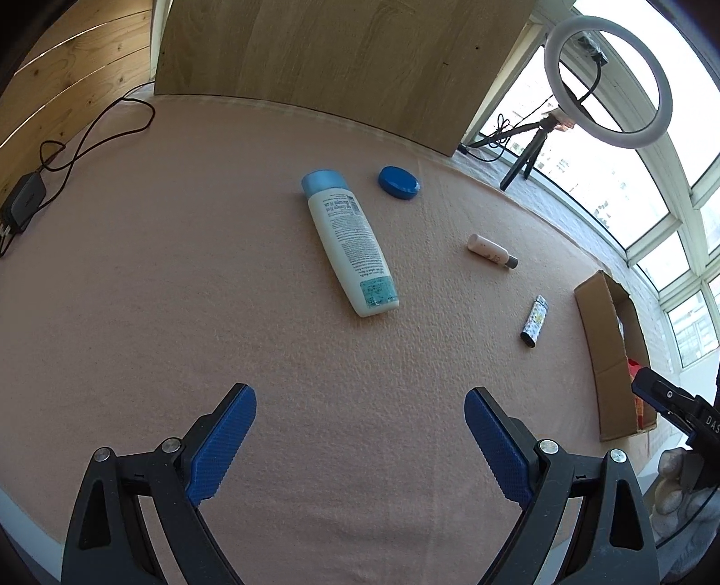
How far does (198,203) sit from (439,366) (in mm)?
255

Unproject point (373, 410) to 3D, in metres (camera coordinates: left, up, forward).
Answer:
(-0.009, -0.080, 0.179)

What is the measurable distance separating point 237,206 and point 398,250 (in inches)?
6.18

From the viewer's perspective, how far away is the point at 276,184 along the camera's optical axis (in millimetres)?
258

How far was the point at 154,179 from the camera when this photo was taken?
0.21 m

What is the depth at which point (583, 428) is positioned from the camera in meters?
0.23

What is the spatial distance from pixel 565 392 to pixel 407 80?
48.4 centimetres

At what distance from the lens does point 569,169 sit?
0.56 metres

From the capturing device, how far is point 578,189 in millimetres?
600

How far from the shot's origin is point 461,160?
1.465 ft

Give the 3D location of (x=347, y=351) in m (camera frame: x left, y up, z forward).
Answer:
(0.009, -0.041, 0.196)

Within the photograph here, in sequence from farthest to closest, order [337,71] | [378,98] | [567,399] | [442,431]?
[378,98]
[337,71]
[567,399]
[442,431]

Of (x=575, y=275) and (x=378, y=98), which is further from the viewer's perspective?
(x=575, y=275)

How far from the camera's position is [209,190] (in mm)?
229

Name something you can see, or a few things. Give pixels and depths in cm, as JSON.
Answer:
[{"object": "white bottle", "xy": [350, 245], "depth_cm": 21.3}, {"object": "blue lid", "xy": [399, 183], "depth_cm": 30.4}, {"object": "counter", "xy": [178, 293], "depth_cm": 17.3}]

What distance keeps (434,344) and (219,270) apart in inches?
7.13

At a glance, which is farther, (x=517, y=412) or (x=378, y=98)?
(x=378, y=98)

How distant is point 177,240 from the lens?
7.59 inches
